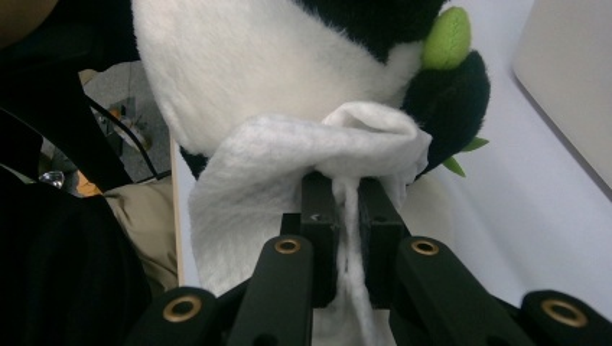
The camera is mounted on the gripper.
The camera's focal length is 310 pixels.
camera depth of the white wipe at column 289, row 166 (millimetres) = 90
camera depth of the plush at column 253, row 65 (millimetres) = 117
camera depth of point column 231, row 191 (millimetres) = 93
camera depth of point column 253, row 105 (millimetres) = 122
camera depth of point column 384, row 110 (millimetres) = 90
